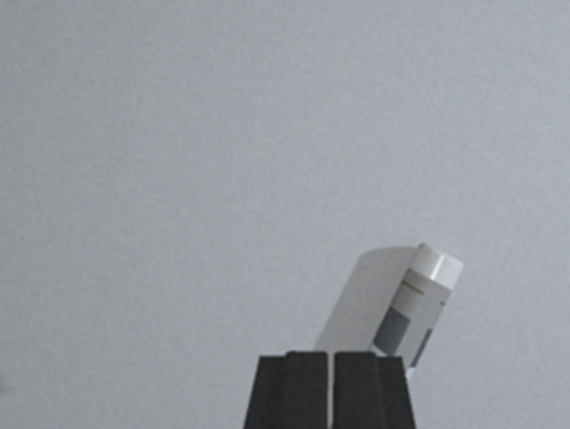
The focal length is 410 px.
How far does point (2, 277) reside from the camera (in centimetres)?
19.9

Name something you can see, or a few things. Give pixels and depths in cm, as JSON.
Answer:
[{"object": "marker", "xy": [410, 317], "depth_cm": 14.6}]

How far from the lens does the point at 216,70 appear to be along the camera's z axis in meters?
0.182

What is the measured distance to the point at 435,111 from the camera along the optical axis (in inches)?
6.37

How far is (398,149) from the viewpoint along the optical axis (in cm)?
16.5

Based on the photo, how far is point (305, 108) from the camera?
0.173m

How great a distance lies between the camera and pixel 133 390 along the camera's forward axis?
18.5 centimetres

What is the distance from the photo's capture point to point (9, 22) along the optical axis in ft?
0.671

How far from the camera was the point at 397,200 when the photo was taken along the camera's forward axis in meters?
0.164

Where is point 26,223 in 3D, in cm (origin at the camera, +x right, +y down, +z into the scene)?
(-11.0, 0.2, 19.8)
